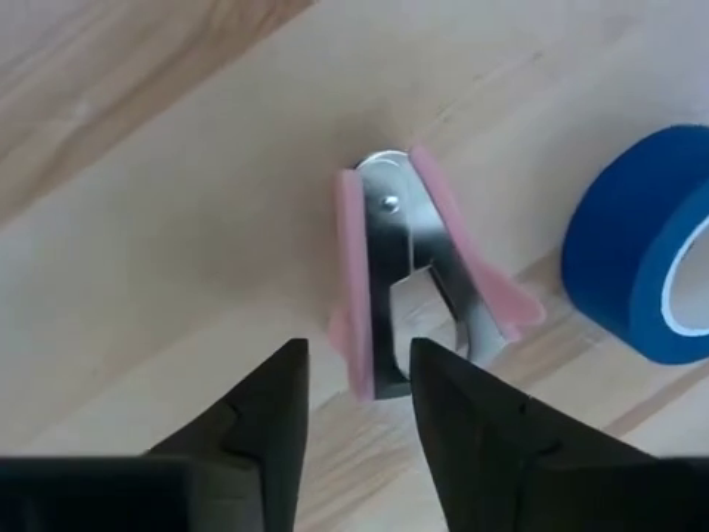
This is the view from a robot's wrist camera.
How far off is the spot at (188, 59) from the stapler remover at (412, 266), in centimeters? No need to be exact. 6
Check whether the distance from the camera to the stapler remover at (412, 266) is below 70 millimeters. no
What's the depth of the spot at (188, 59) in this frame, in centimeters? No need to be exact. 9
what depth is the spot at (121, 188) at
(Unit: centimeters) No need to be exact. 9
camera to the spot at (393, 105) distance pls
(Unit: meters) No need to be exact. 0.11
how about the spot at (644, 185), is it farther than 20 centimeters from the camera no
